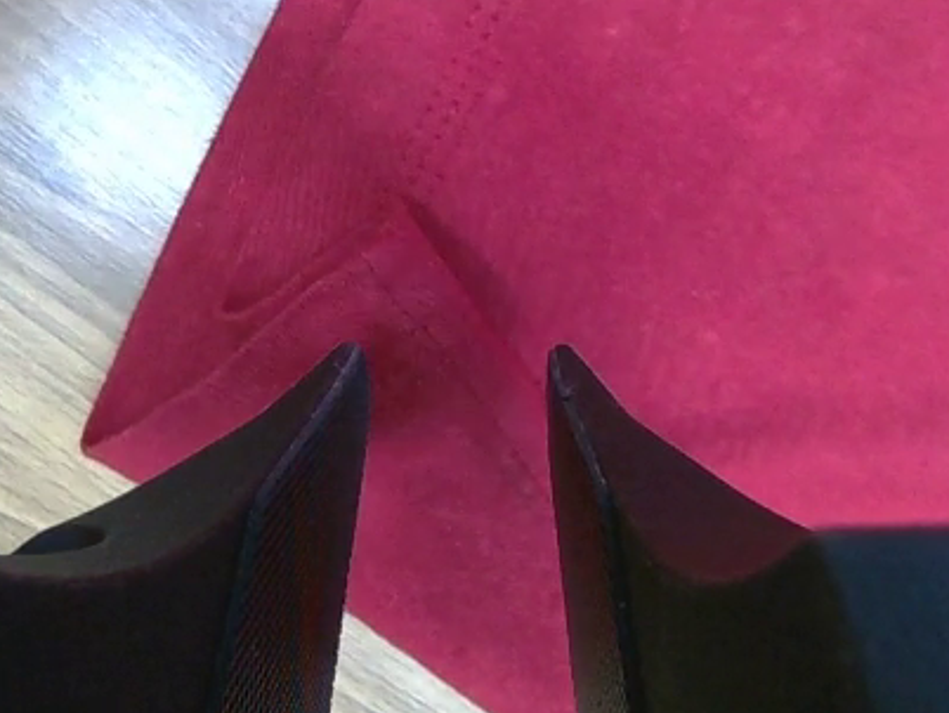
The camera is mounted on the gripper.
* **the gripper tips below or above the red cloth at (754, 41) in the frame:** below
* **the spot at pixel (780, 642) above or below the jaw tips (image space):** below
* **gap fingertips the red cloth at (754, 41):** 75 mm
